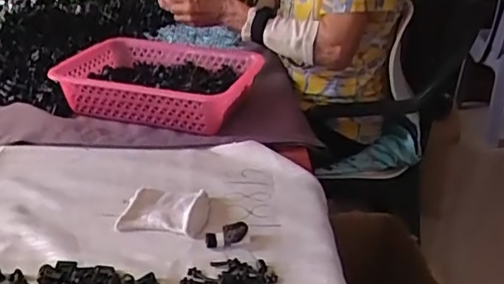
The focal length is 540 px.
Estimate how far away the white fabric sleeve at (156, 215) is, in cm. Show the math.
Endpoints: (124, 209), (209, 216)
True size ≈ 9.2 cm
Apparent size = √((209 - 124)² + (216 - 209)²) = 85 px
Distance = focal length · true size / apparent size = 540 · 9.2 / 85 = 58.4 cm
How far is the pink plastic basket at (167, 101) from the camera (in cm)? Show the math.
Endpoints: (47, 71), (243, 93)
True size ≈ 27.7 cm
Apparent size = √((243 - 47)² + (93 - 71)²) = 197 px
Distance = focal length · true size / apparent size = 540 · 27.7 / 197 = 75.9 cm
